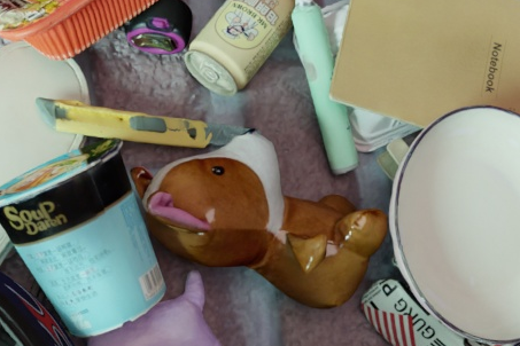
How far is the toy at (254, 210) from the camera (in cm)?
82.9
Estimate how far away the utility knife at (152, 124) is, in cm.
86.8
